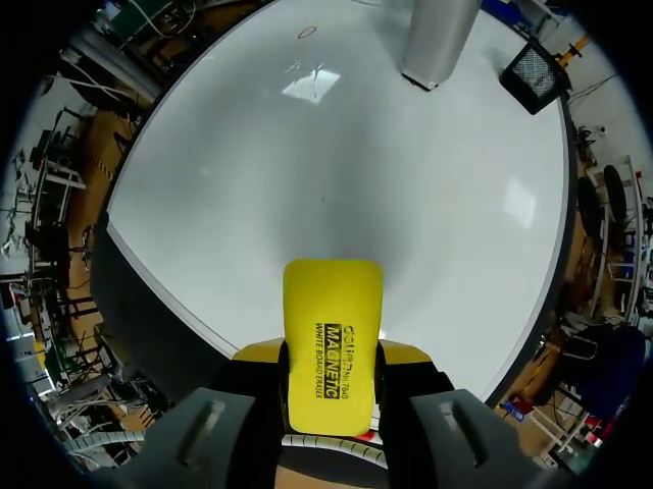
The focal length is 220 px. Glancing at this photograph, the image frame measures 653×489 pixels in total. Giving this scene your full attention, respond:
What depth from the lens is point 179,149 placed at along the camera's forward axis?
18.2 centimetres

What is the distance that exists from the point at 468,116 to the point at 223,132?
0.861 ft

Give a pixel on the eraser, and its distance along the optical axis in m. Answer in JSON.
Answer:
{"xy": [332, 341], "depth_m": 0.089}

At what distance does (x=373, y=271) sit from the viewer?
96 mm

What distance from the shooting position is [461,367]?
6.52 inches

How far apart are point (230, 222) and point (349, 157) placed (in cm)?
12.0

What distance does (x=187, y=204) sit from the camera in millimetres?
181

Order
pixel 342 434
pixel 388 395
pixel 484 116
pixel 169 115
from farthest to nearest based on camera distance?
1. pixel 169 115
2. pixel 484 116
3. pixel 342 434
4. pixel 388 395

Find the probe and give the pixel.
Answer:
(439, 42)

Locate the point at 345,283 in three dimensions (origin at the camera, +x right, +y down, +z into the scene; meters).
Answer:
(0.006, 0.015, 0.092)

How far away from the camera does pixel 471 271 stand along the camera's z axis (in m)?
0.166

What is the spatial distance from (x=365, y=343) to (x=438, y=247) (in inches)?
4.62

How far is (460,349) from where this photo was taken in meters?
0.166

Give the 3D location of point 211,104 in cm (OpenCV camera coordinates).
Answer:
(-14.1, -17.1, 18.1)

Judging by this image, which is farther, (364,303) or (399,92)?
(399,92)

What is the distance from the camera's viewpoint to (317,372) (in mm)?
89

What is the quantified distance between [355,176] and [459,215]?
0.099 metres

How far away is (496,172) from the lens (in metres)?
0.164

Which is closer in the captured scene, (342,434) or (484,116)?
(342,434)
